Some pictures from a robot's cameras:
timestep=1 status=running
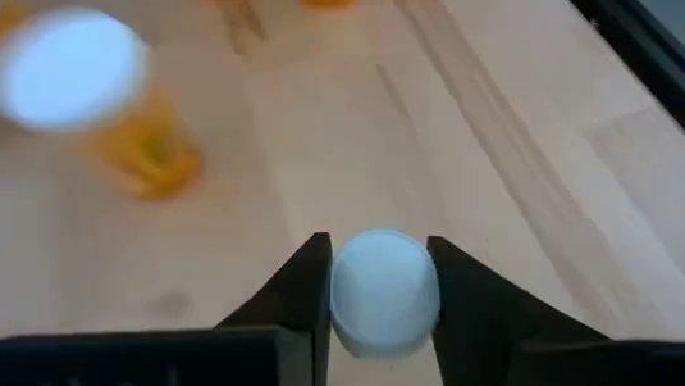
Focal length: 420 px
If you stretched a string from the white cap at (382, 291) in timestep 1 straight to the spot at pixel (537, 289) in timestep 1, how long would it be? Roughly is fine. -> roughly 101 mm
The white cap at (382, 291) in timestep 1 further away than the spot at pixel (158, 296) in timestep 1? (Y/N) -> N
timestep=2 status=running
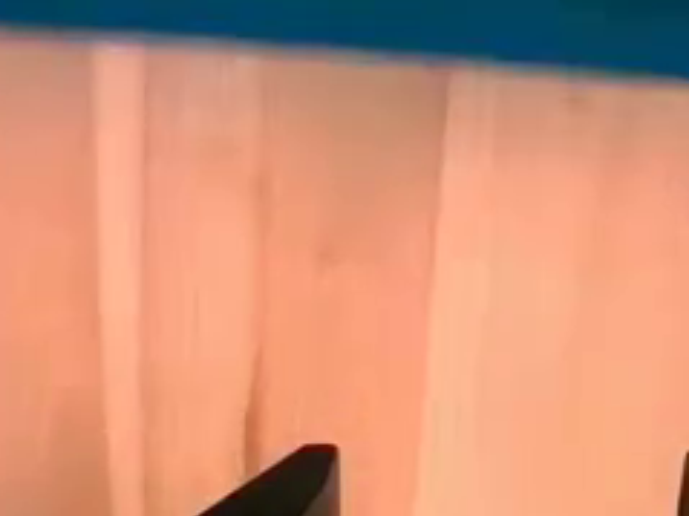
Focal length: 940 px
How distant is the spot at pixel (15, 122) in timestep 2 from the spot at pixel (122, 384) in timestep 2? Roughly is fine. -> roughly 80 mm
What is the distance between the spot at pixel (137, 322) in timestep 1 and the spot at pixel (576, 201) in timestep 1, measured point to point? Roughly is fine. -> roughly 191 mm
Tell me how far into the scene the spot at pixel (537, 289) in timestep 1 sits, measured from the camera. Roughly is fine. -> roughly 164 mm
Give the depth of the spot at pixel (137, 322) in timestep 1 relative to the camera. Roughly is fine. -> roughly 165 mm
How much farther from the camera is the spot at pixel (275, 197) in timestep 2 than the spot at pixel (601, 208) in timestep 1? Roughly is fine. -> 81 mm
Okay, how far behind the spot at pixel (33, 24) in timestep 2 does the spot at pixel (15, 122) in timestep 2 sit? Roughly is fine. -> roughly 59 mm
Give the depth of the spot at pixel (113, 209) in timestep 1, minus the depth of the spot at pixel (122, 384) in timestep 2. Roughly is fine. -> -97 mm
